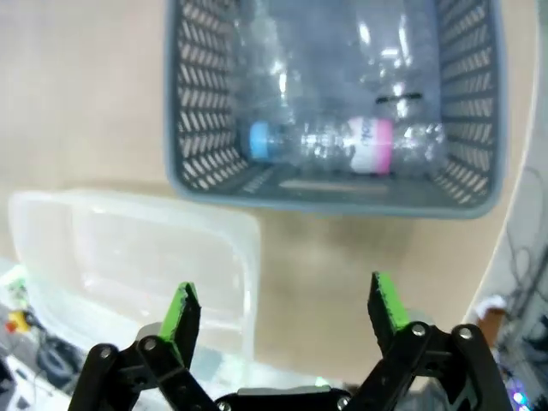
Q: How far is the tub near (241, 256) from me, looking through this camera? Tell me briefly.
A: 362 millimetres from the camera.
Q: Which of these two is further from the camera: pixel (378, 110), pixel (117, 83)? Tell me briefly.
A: Pixel (117, 83) is further.
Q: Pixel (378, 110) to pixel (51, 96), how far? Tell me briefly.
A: Looks like 478 millimetres.
